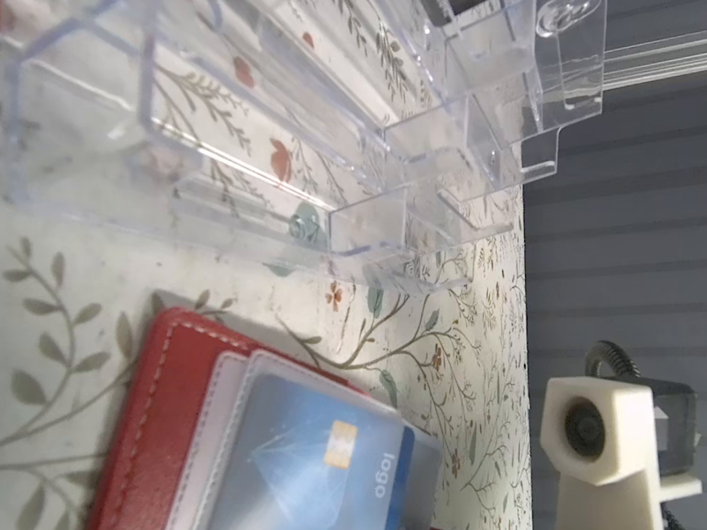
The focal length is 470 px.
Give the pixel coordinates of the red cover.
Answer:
(143, 451)

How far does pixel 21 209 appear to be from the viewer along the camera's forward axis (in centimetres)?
8.7

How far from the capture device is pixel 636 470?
0.437ft

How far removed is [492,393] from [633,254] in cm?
38.3

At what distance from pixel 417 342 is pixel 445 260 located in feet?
0.25

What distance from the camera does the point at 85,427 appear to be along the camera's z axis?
9.2cm

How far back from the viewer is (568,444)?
0.15 m

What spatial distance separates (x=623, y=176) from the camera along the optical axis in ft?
2.21

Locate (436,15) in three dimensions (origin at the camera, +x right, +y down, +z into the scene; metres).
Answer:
(0.025, -0.067, 0.143)

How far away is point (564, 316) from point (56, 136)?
69.4cm

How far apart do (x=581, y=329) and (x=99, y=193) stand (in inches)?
27.06

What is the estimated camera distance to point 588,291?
0.66 m

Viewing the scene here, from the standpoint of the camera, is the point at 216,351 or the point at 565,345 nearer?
the point at 216,351

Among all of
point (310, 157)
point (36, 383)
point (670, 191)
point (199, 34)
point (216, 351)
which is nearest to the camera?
point (36, 383)

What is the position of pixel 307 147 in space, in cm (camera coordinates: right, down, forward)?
(-1.4, -3.6, 16.9)

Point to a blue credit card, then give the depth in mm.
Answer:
[319,493], 118 mm

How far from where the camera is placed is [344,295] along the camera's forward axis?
0.604 feet

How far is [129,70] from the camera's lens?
0.360ft

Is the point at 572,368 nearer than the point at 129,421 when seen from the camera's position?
No
